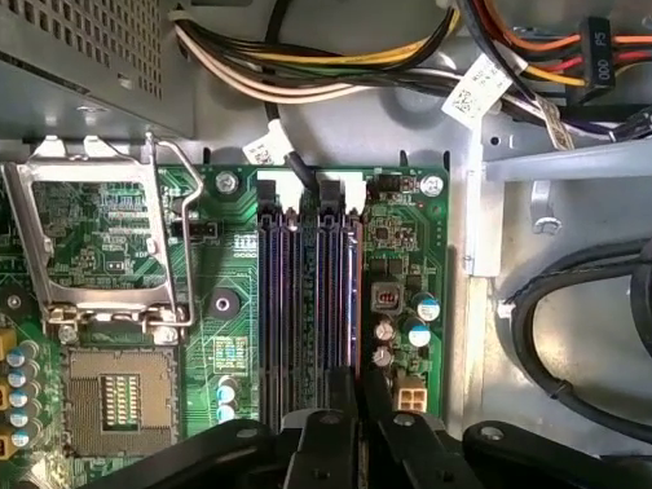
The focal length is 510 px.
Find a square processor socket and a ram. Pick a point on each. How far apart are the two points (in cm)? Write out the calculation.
Square processor socket: at (118, 414), depth ≈ 18.8 cm
Ram: at (352, 303), depth ≈ 16.8 cm
Gap in the image plane ≈ 9.6 cm
Depth gap = 18.8 − 16.8 = 2.0 cm
Straight-line distance = √(gap in the image plane² + depth gap²) = √(9.6² + 2.0²) = 9.8 cm
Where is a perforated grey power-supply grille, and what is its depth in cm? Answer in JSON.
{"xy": [35, 4], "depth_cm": 7.8}
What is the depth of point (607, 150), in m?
0.107
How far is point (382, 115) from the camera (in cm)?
18.8
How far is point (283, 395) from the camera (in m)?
0.177
